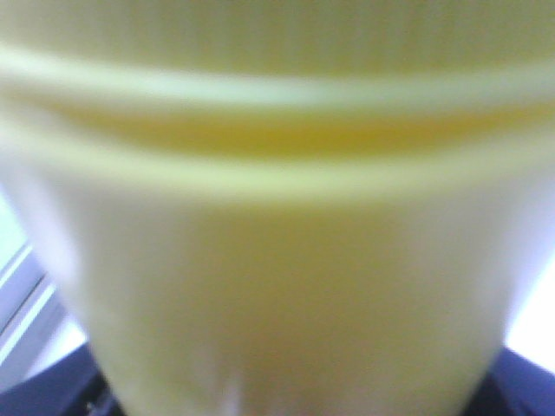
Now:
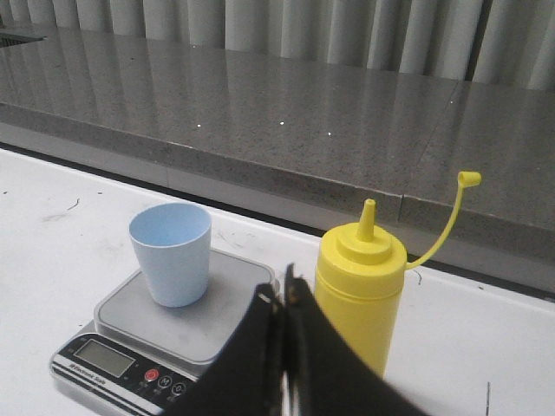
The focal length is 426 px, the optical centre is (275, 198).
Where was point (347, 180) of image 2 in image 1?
out of view
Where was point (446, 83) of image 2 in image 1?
out of view
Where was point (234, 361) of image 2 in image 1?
on the gripper
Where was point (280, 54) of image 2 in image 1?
out of view
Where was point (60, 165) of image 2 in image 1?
out of view
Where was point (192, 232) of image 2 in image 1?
out of view
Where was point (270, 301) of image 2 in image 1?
on the gripper
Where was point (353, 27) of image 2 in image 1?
out of view
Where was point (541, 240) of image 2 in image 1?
out of view
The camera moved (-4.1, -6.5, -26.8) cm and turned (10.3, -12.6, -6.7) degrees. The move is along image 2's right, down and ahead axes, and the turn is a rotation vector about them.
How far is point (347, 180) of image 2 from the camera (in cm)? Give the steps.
Same point in image 1: out of view, so can't triangulate
Depth: about 54.5 cm
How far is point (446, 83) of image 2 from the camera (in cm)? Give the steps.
Same point in image 1: out of view, so can't triangulate
Depth: about 95.8 cm
